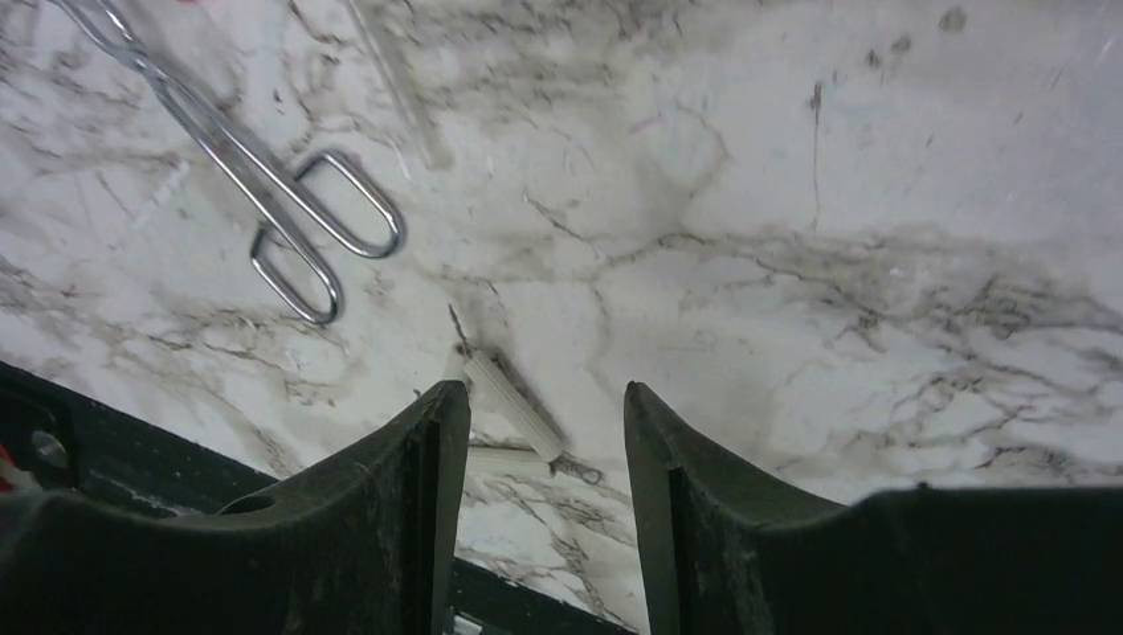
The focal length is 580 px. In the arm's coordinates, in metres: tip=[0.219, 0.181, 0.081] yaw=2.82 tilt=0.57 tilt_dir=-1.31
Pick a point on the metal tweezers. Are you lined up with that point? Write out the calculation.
Metal tweezers: pixel (188, 106)
Spot straight below the gripper: (616, 301)
Error right in the image ~ -0.182 m
Error up in the image ~ 0.067 m
Image right, in the arm's axes = (cos(yaw), sin(yaw)) = (cos(2.82), sin(2.82)) = (-0.949, 0.316)
Image up, in the arm's axes = (-sin(yaw), cos(yaw)) = (-0.316, -0.949)
Move = error right * image right + error up * image up = -0.182 * (-0.949, 0.316) + 0.067 * (-0.316, -0.949) = (0.152, -0.121) m
New position = tip + move = (0.219, 0.181) + (0.152, -0.121) = (0.371, 0.060) m
Length of the move = sqrt(0.152**2 + (-0.121)**2) = 0.194 m
Lined up (within 0.02 m)? 0.194 >= 0.02, so no
